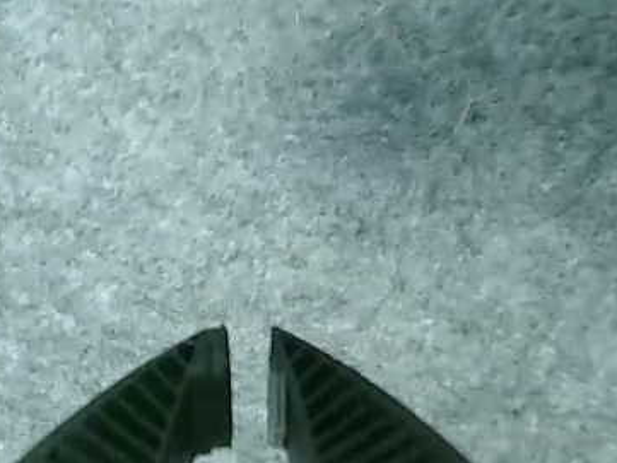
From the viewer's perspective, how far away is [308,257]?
0.176 meters

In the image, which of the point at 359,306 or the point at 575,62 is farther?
the point at 359,306

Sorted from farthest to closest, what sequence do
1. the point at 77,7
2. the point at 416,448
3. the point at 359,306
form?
the point at 359,306, the point at 77,7, the point at 416,448

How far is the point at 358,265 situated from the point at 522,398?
0.169 feet

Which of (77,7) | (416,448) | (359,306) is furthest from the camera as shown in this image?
(359,306)

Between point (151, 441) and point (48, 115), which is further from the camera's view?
point (48, 115)

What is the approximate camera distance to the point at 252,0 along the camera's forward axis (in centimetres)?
15.6

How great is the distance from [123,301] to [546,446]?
107 mm

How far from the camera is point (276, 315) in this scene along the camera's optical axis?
0.181 meters

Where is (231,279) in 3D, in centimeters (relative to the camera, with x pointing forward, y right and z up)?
(17.9, -1.8, -1.1)

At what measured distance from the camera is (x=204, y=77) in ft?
0.532

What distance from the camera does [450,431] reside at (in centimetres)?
19.0

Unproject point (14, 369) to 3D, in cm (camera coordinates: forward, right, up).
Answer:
(18.9, -7.3, -3.4)

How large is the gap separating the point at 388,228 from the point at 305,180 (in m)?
0.022

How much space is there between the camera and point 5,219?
6.91 inches

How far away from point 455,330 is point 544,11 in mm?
72

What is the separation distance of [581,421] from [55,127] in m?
0.139

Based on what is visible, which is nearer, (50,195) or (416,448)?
(416,448)

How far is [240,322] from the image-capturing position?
18.2 cm

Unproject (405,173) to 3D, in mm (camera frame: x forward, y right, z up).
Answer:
(168, 21, 13)

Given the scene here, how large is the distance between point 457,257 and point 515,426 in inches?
1.82

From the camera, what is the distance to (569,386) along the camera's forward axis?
18.4 cm

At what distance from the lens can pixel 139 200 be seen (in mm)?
173
